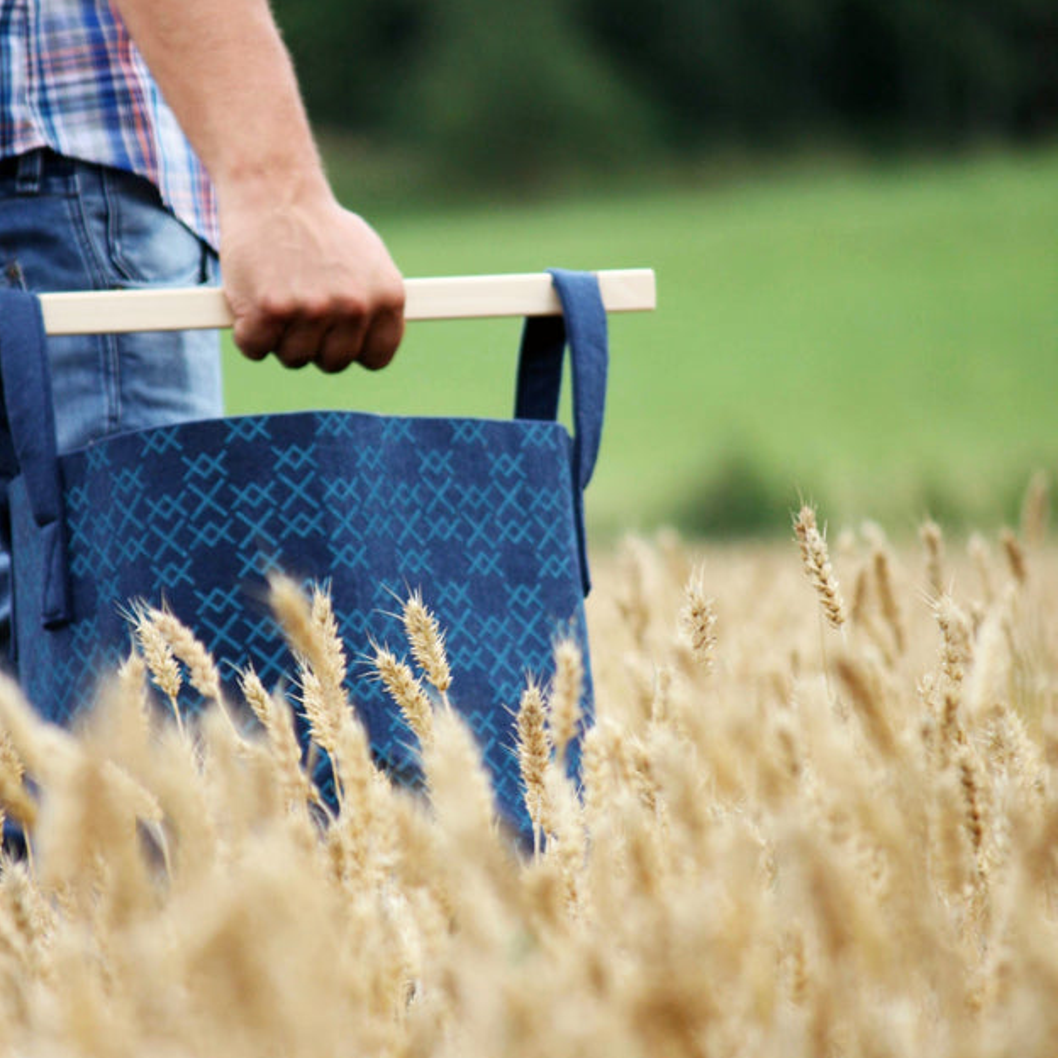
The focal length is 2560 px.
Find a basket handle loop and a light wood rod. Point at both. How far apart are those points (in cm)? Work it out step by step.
Basket handle loop: at (26, 434), depth ~ 149.1 cm
Light wood rod: at (217, 311), depth ~ 150.3 cm
Difference across the image ~ 13.3 cm
Depth difference = 150.3 - 149.1 = 1.2 cm
Straight-line distance = sqrt(difference across the image**2 + depth difference**2) = sqrt(13.3**2 + 1.2**2) = 13.4 cm
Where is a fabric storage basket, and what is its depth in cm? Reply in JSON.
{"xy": [309, 531], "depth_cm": 150.1}
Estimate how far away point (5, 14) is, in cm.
160.5
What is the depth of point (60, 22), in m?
1.62
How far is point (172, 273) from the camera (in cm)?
168.3
